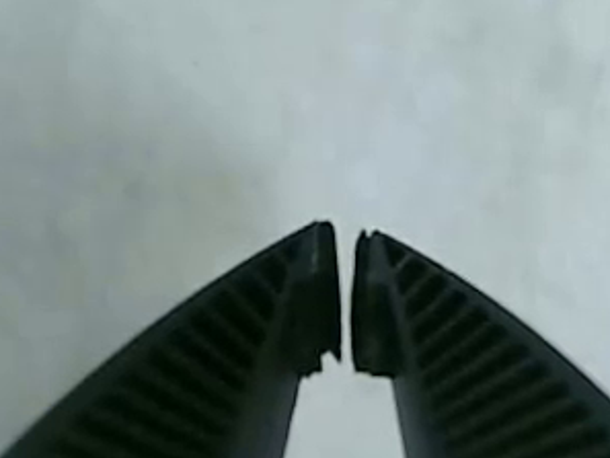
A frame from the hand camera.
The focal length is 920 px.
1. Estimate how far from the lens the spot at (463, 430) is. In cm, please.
approximately 9.4cm
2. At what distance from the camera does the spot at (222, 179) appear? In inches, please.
approximately 5.8in
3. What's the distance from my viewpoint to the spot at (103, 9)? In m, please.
approximately 0.145m
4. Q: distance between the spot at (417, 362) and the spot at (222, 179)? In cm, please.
approximately 5.5cm
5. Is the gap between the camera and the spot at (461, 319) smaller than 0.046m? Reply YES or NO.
NO
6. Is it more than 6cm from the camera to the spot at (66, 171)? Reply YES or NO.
YES
